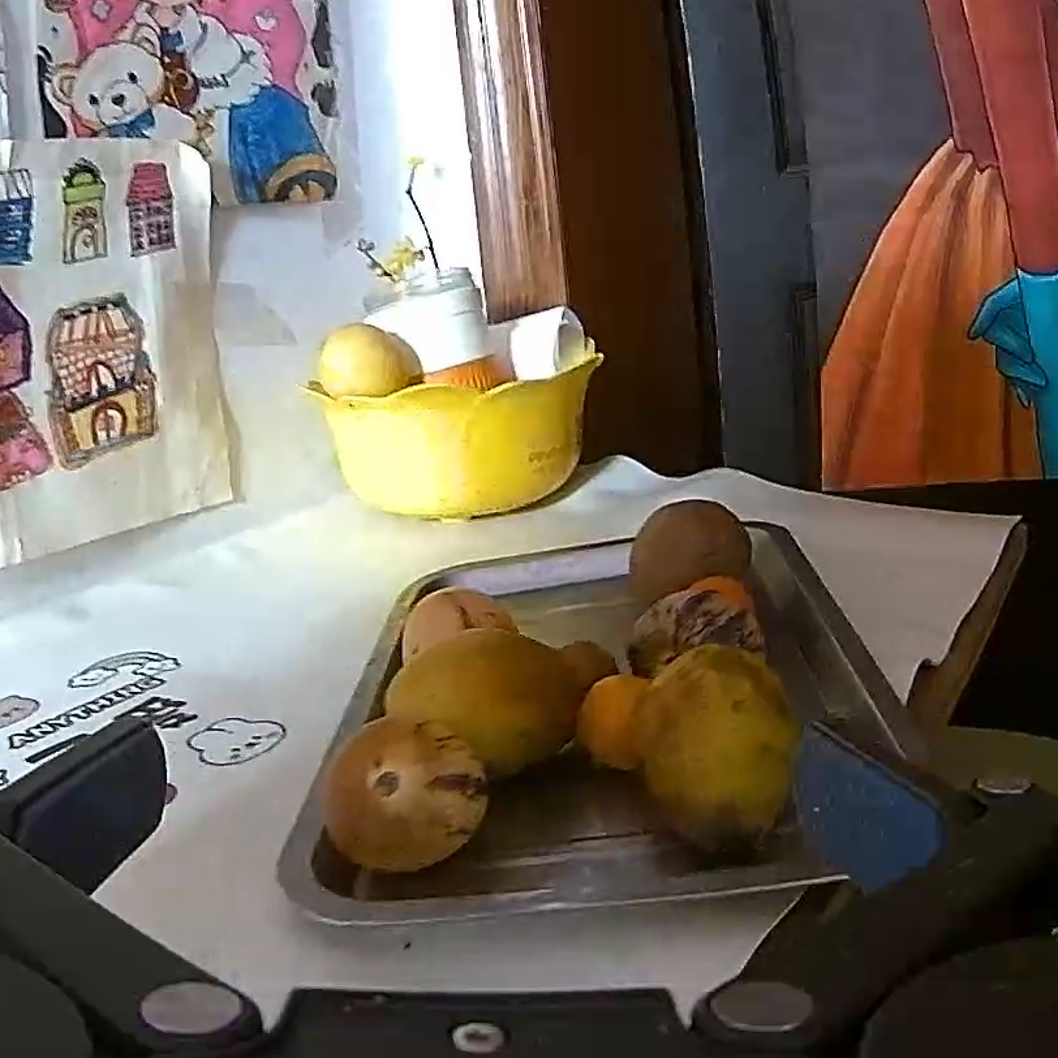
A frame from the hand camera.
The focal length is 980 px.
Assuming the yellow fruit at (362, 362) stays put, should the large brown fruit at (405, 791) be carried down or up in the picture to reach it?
Up.
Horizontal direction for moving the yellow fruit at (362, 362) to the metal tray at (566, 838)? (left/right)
Right.
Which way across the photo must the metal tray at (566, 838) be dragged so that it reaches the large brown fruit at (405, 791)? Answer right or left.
Left.
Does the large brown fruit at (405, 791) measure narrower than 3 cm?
No.
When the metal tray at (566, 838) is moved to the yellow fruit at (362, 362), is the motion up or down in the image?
Up.
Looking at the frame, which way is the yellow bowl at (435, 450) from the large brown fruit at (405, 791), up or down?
Up.
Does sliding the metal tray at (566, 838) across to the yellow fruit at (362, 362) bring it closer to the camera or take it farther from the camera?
Farther.
